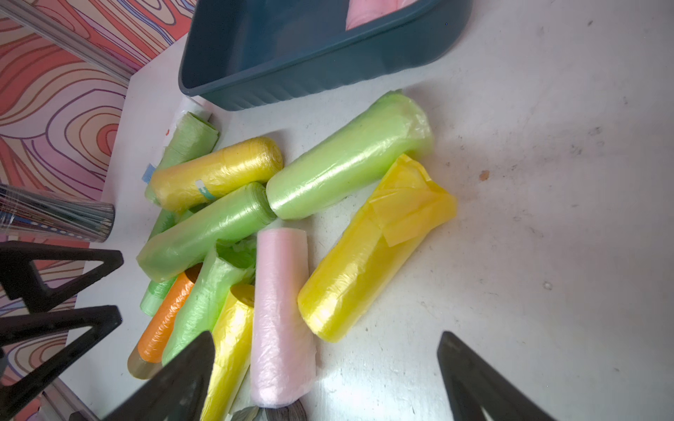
nearer item, the pink roll at (x=284, y=345) vs the yellow roll at (x=408, y=205):
the yellow roll
breadth of the green roll at (x=354, y=156):
0.051 metres
the green roll at (x=354, y=156) camera range:
0.198 metres
the yellow roll at (x=408, y=205) overall length:
0.139 metres
the green roll at (x=354, y=156)–the pink roll at (x=284, y=345) distance:
0.158 metres
the green roll at (x=354, y=156) measured length:
0.154 metres
